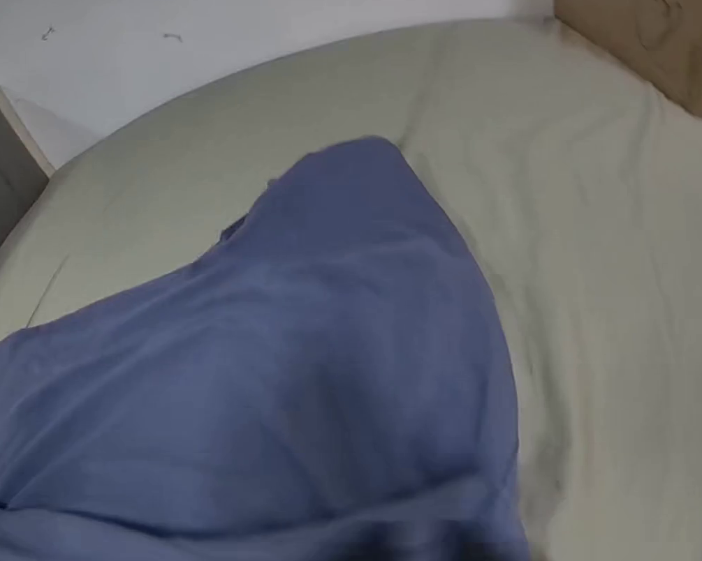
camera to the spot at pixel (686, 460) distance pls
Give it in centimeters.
Its depth is about 14.7 centimetres.
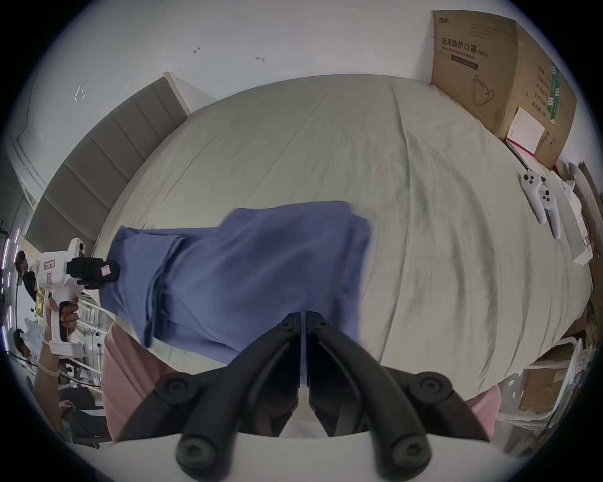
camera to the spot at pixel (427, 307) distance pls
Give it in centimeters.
Its depth is about 14.5 centimetres.
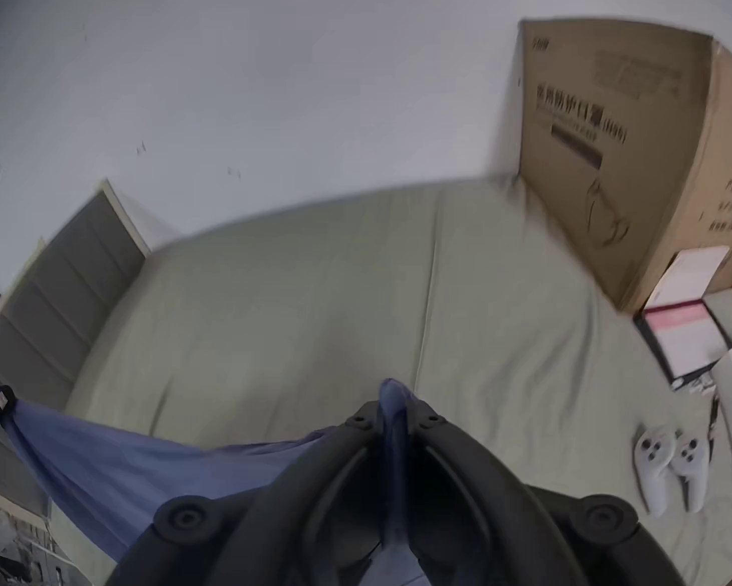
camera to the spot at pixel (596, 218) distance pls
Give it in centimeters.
Its depth is about 44.0 centimetres.
